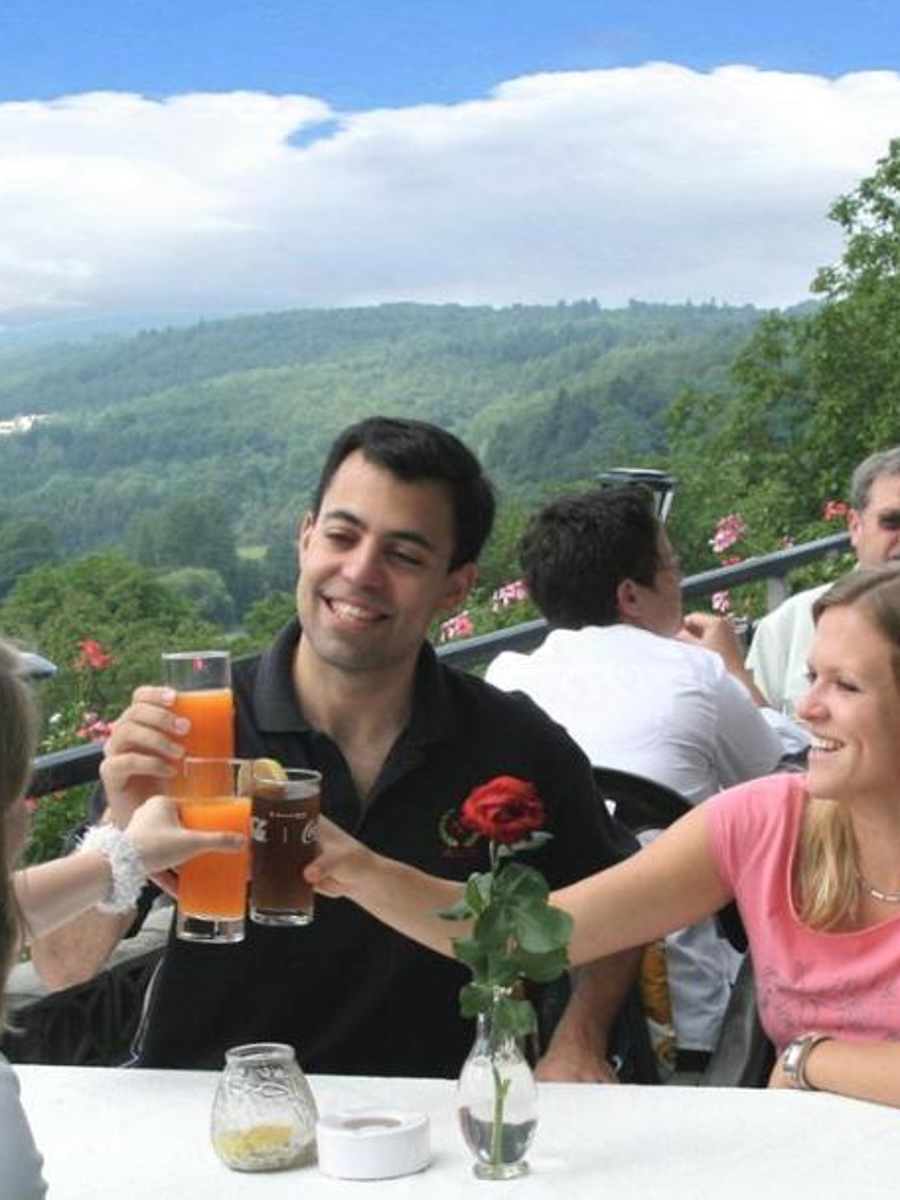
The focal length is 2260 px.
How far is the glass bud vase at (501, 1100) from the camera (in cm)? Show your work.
Opposite edges: (497, 1028), (496, 1180)
Physical size ~ 11.0 cm
Size in pixels = sqrt((497 - 496)**2 + (1180 - 1028)**2) = 152 px
Distance from the camera = focal length * physical size / size in pixels = 2260 * 11.0 / 152 = 163.6 cm
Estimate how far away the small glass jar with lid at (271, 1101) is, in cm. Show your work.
Opposite edges: (263, 1043), (263, 1173)
Physical size ~ 9.7 cm
Size in pixels = 1173 - 1043 = 130 px
Distance from the camera = focal length * physical size / size in pixels = 2260 * 9.7 / 130 = 168.6 cm
